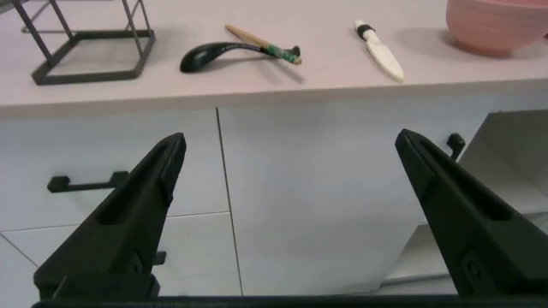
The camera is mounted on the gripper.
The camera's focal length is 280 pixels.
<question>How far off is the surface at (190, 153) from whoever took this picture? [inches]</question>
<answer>Roughly 15.2 inches from the viewpoint.</answer>
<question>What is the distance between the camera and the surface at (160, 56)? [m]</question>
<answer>Roughly 0.392 metres.</answer>
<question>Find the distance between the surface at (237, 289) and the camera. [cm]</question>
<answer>Somewhere near 68.5 centimetres.</answer>
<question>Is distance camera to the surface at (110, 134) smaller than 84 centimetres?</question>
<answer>Yep</answer>
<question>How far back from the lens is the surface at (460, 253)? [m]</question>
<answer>Maybe 0.086 metres.</answer>
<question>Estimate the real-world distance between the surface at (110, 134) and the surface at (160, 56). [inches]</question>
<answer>~5.1 inches</answer>
